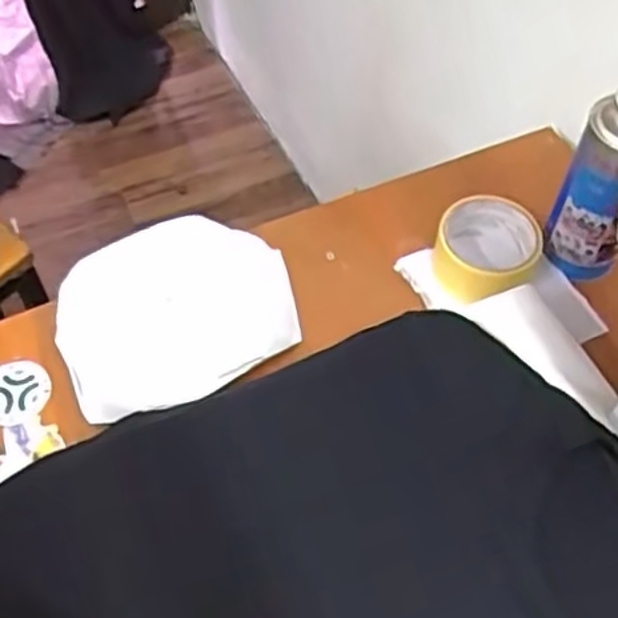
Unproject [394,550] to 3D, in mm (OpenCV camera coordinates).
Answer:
(52, 147, 504)

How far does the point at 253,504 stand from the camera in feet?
1.696

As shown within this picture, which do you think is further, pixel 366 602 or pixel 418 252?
pixel 418 252

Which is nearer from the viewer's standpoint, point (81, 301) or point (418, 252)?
point (81, 301)

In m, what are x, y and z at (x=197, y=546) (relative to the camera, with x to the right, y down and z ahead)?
(-0.070, 0.148, 0.509)

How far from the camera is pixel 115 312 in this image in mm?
686

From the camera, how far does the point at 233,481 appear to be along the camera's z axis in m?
0.521

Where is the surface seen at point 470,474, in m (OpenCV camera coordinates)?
(0.100, 0.103, 0.516)

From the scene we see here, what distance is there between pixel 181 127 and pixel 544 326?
1544mm

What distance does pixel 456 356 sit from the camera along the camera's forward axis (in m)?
0.565

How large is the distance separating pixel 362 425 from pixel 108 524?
6.80 inches

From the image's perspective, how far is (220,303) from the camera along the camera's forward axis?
689 mm

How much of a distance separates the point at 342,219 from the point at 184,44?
5.215 ft

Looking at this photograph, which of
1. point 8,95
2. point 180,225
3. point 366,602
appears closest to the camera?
point 366,602

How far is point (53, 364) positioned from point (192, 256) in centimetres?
14.9

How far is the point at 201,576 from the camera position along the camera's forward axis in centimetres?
50.4

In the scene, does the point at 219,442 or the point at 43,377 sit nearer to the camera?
the point at 219,442

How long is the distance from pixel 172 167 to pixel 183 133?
140 mm

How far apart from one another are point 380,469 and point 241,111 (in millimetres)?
1675

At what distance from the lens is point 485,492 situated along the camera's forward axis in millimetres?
511

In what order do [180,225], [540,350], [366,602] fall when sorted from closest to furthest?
[366,602] → [540,350] → [180,225]

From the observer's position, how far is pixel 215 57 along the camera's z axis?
2136mm

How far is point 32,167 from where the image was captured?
1.889 meters
